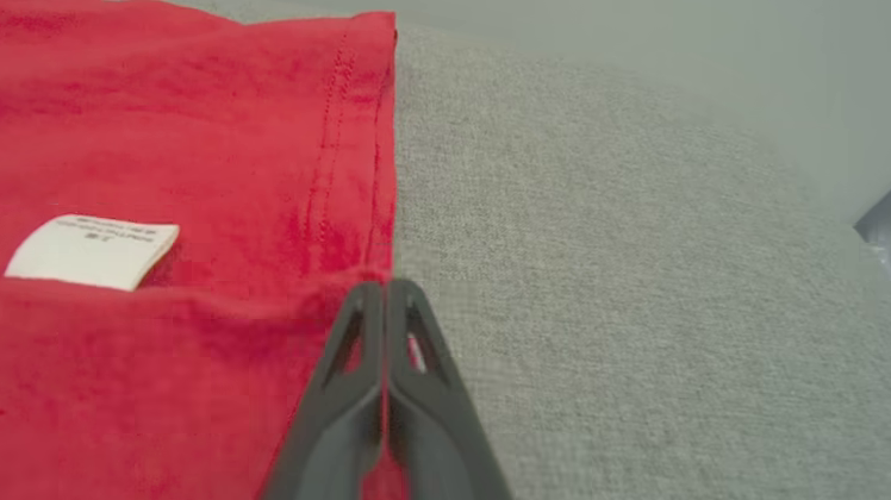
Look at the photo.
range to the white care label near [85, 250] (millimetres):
133
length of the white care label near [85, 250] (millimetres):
31
